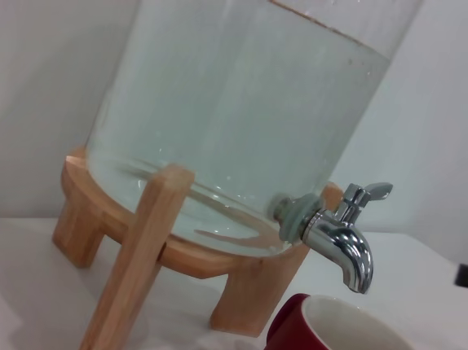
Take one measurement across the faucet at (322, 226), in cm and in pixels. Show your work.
Physical span ~ 5.1 cm
Edge pixels: (271, 215), (363, 235)
Span in pixels = sqrt((363 - 271)**2 + (235 - 215)**2) = 94 px
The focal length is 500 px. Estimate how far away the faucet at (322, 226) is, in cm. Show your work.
Depth = focal length * physical span / span in pixels = 500 * 5.1 / 94 = 27.1 cm
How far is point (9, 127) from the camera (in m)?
0.377
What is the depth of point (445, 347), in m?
0.520
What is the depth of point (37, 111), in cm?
38.2
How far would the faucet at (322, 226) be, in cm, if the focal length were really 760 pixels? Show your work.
Depth = focal length * physical span / span in pixels = 760 * 5.1 / 94 = 41.2 cm
